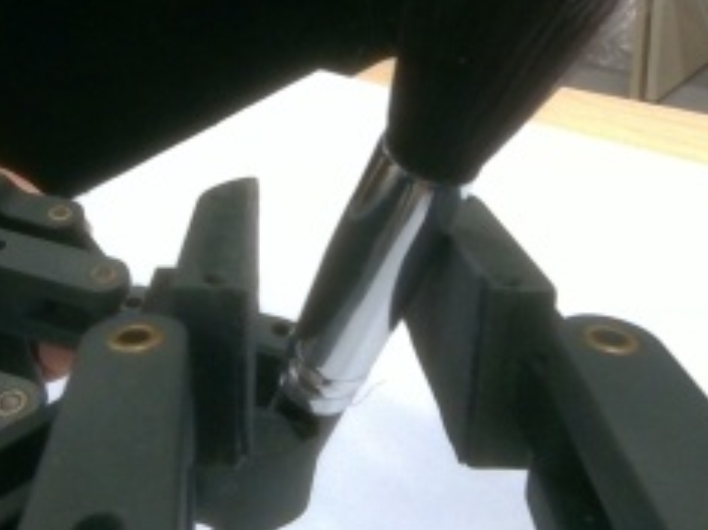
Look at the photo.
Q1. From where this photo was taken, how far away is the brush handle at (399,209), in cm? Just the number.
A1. 7.6

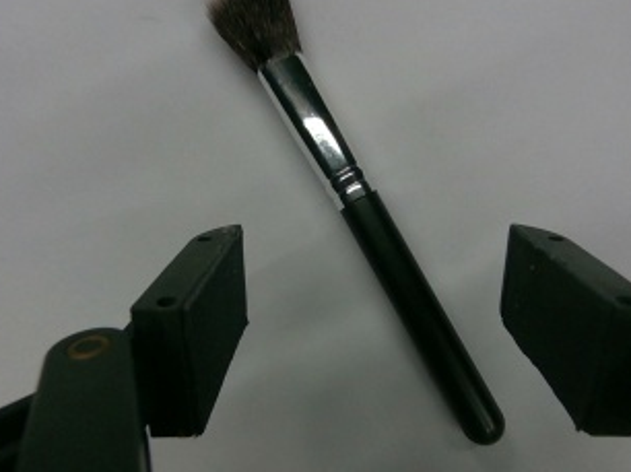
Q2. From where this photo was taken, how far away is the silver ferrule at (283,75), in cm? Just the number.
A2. 12.8

